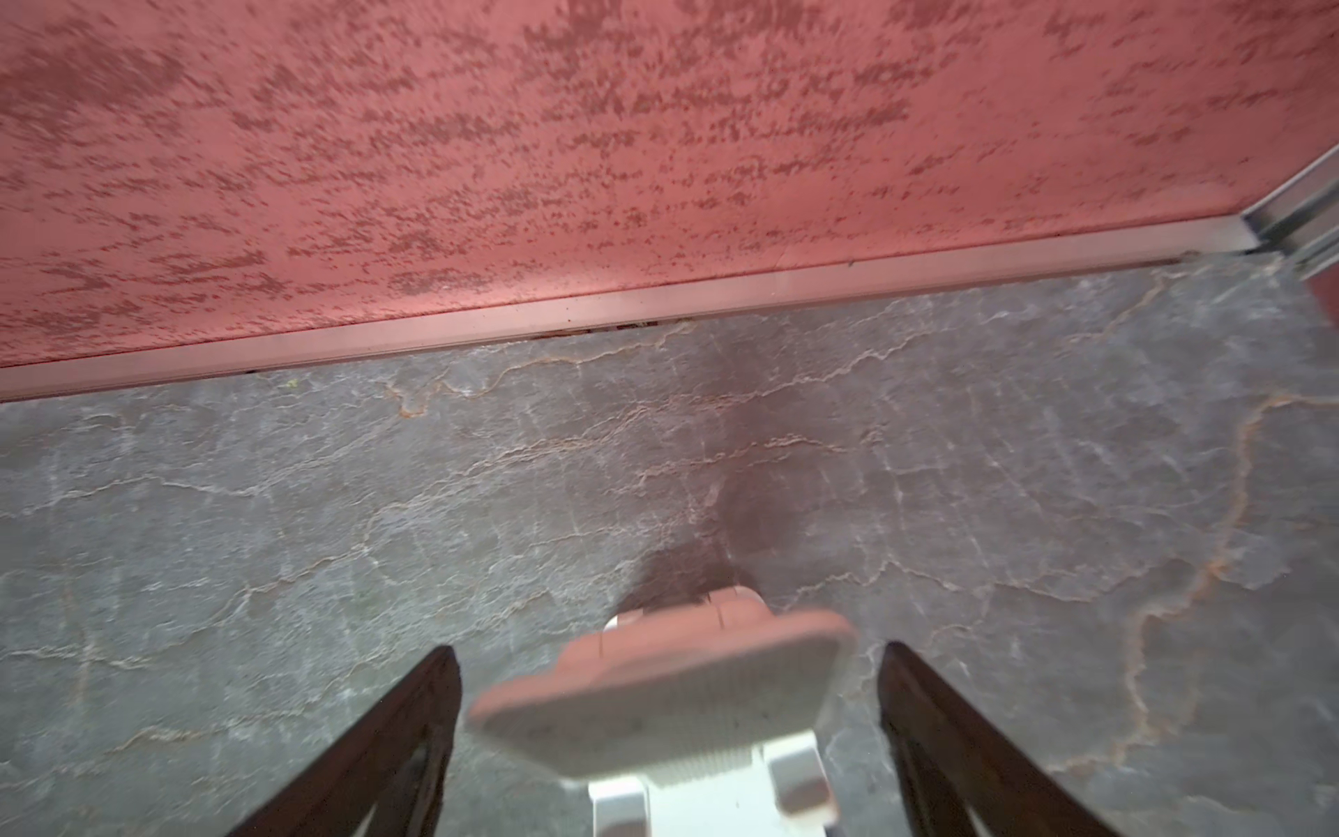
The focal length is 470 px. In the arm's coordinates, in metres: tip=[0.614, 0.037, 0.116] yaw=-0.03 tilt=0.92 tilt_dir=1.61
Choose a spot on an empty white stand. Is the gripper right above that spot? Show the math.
Empty white stand: at (674, 697)
Where the gripper would land: (663, 678)
Error right in the image ~ 0.003 m
Error up in the image ~ -0.002 m
Image right, in the arm's axes = (cos(yaw), sin(yaw)) = (cos(-0.03), sin(-0.03)) = (1.000, -0.030)
Image up, in the arm's axes = (-sin(yaw), cos(yaw)) = (0.030, 1.000)
Move = error right * image right + error up * image up = 0.003 * (1.000, -0.030) + (-0.002) * (0.030, 1.000) = (0.003, -0.002) m
Goal = tip + move = (0.614, 0.037) + (0.003, -0.002) = (0.617, 0.035) m
Length of the move = sqrt(0.003**2 + (-0.002)**2) = 0.004 m
Lined up (within 0.02 m)? 0.004 < 0.02, so yes
